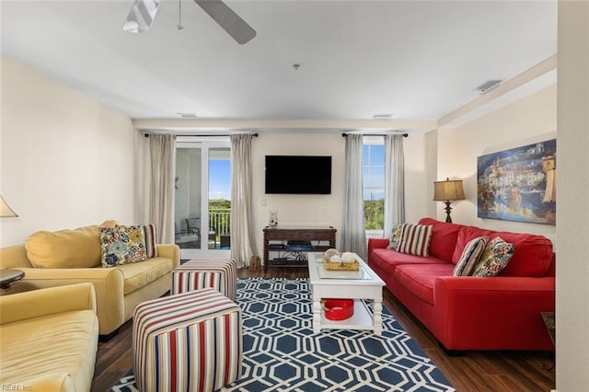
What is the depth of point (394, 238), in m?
3.97
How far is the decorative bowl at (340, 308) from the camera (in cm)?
257.6
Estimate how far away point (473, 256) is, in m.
2.37
